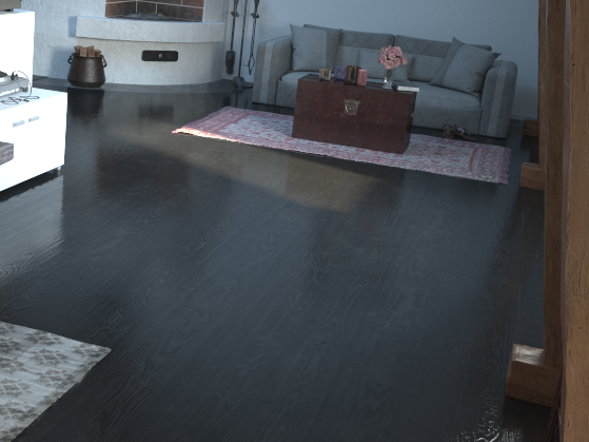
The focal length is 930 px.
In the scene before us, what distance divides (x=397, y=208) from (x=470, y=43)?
4.37 metres

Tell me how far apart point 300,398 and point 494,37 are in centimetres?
716

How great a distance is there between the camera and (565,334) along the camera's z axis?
4.41ft

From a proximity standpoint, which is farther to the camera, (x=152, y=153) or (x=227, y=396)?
(x=152, y=153)

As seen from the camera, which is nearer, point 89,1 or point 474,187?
point 474,187

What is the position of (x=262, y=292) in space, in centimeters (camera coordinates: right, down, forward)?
(-15, 33, 430)

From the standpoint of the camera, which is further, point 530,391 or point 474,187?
point 474,187

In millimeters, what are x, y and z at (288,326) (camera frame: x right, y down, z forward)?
(-29, 442, 3965)

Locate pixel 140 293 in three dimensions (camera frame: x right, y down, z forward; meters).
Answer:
(-0.68, 0.32, 4.11)

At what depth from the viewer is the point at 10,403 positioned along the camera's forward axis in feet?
9.97

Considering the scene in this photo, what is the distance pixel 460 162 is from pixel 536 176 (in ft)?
2.45

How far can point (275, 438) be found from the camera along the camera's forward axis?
3074 mm

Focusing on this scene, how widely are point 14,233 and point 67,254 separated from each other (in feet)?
1.30

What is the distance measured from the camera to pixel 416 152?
7.71 metres

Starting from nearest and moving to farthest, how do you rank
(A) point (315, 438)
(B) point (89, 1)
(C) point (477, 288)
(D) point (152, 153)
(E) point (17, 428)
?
(E) point (17, 428)
(A) point (315, 438)
(C) point (477, 288)
(D) point (152, 153)
(B) point (89, 1)

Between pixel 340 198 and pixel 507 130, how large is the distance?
10.7 feet

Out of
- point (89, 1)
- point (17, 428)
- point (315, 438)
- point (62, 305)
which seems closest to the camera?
point (17, 428)

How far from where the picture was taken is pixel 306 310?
4.16 metres

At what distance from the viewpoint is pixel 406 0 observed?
986 cm

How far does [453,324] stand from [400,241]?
3.80 feet

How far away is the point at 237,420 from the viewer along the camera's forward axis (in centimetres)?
315

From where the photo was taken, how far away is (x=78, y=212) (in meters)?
5.13

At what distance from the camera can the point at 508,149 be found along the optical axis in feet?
27.1
